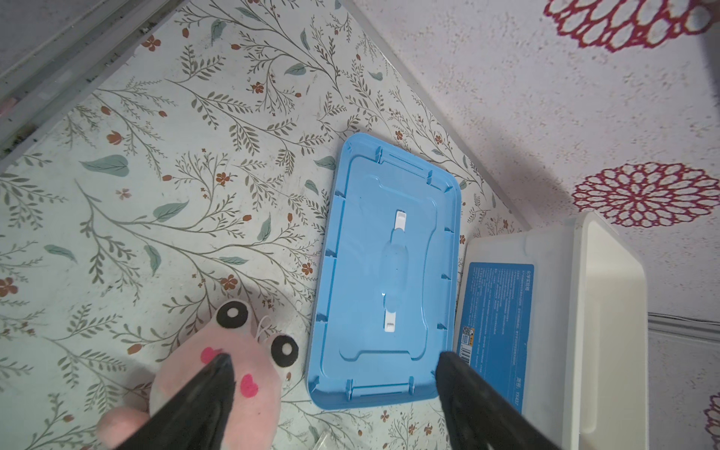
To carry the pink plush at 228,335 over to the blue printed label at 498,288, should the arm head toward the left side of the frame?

no

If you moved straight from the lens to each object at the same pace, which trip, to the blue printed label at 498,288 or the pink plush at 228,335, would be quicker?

the pink plush

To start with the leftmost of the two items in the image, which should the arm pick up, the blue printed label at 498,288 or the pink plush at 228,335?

the pink plush

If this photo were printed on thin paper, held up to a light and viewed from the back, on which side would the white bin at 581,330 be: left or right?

left

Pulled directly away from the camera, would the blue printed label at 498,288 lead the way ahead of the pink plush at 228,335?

yes

